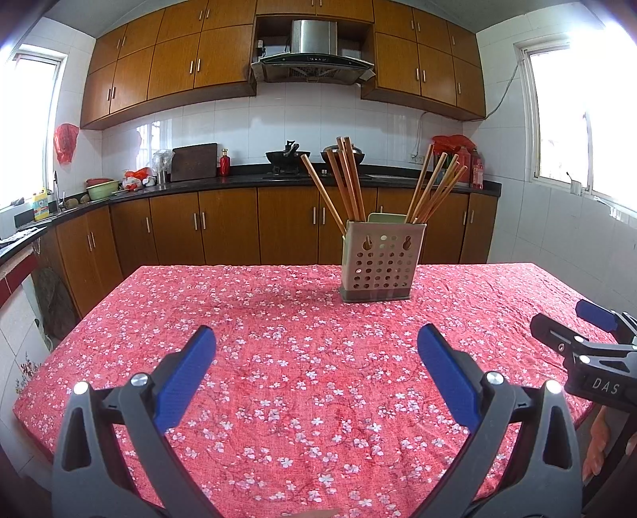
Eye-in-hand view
<question>depth from camera for pixel (399, 155)</question>
<answer>1.97 m.</answer>
<question>Of the two, pixel (229, 91) and pixel (363, 94), which is closest to the camera?</question>
<answer>Pixel (229, 91).</answer>
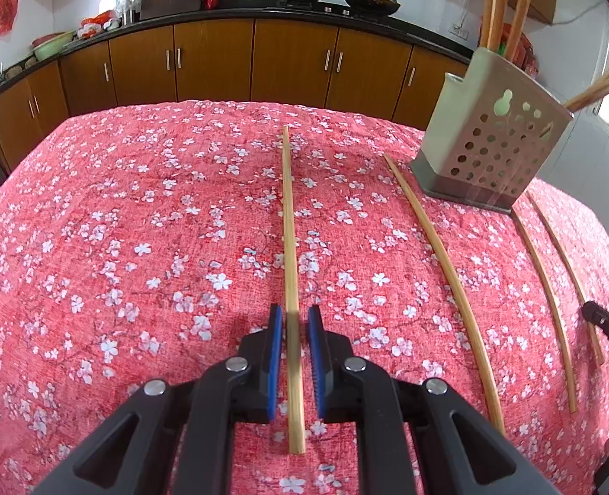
<question>depth from camera for pixel (363, 194)</question>
<answer>0.20 m.</answer>
<question>Of the two, pixel (160, 181) and pixel (479, 75), which is closest to the camera?</question>
<answer>Pixel (479, 75).</answer>
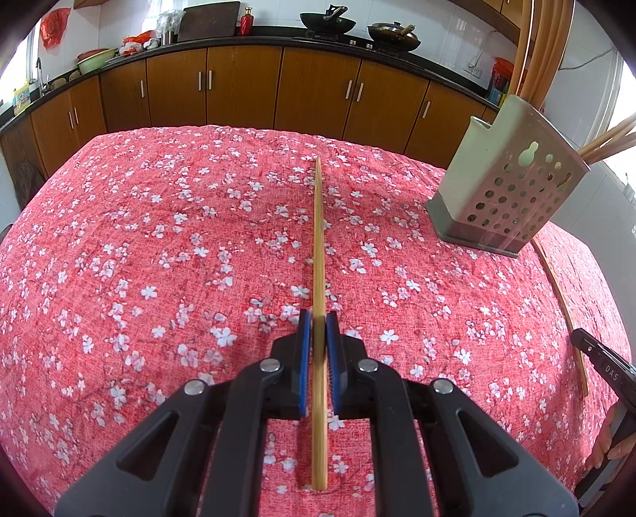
<question>depth from camera for pixel (388, 55)</question>
<answer>0.94 m.</answer>
<question>Of the two, pixel (506, 143) and pixel (433, 124), which is closest to the camera?</question>
<answer>Pixel (506, 143).</answer>
